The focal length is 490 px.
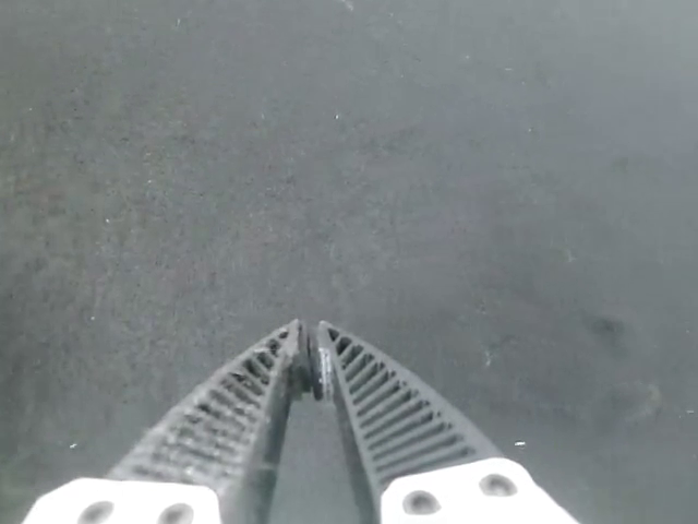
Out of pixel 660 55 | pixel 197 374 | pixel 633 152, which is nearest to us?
pixel 197 374

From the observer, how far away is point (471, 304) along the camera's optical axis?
0.667 feet

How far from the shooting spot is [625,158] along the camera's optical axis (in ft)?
0.802

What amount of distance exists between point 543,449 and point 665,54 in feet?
0.782

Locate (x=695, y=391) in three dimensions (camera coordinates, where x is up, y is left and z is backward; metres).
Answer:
(-0.054, -0.139, -0.195)

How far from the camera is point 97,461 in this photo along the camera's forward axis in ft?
0.543

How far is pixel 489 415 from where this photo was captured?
0.184 m

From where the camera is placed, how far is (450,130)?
0.799ft

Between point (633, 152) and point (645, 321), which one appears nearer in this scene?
point (645, 321)

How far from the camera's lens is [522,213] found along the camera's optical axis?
0.738ft

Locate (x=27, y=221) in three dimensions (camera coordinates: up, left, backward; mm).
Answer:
(14, 127, -201)

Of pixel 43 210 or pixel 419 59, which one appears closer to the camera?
pixel 43 210

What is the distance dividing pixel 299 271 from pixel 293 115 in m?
0.083

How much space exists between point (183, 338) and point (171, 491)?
0.383 ft

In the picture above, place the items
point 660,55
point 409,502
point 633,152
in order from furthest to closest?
1. point 660,55
2. point 633,152
3. point 409,502

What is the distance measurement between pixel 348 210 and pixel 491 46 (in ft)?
0.437

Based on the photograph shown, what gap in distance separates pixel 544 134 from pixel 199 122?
168 millimetres

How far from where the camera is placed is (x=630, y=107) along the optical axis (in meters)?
0.260

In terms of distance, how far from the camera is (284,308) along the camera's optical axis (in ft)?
0.640

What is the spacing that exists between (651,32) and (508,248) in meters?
0.182

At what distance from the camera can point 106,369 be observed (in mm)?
178

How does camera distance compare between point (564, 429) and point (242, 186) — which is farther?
point (242, 186)

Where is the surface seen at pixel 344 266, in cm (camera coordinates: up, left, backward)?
(-0.5, -0.1, -20.6)
